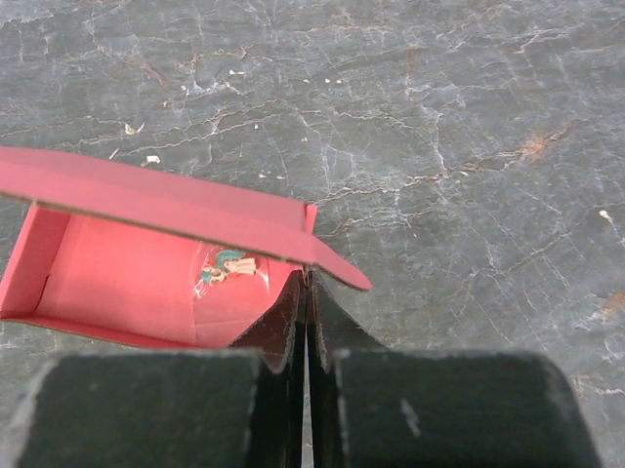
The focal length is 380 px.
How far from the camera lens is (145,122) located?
0.745ft

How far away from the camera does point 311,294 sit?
117 millimetres

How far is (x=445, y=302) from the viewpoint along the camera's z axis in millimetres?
203

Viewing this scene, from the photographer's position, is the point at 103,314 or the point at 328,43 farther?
the point at 328,43

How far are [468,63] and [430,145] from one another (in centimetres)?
7.0

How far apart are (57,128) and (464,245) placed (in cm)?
24.6

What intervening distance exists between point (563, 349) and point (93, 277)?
0.812ft

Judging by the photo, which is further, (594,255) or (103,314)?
(594,255)

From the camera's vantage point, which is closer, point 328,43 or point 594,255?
point 594,255

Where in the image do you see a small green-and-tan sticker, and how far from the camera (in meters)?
(226,268), 0.202 meters

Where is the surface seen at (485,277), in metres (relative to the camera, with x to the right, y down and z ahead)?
(0.096, 0.023, 0.208)

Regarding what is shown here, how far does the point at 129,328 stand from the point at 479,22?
11.50 inches

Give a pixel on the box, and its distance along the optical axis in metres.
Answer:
(147, 278), 0.197 metres

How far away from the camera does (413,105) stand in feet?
0.783

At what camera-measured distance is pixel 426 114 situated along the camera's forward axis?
0.777 feet

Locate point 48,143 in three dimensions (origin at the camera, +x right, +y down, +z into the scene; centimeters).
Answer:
(-15.3, -5.3, 22.1)

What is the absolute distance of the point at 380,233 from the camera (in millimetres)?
213

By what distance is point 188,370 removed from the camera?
33 mm

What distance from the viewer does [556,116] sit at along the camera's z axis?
24.1 centimetres
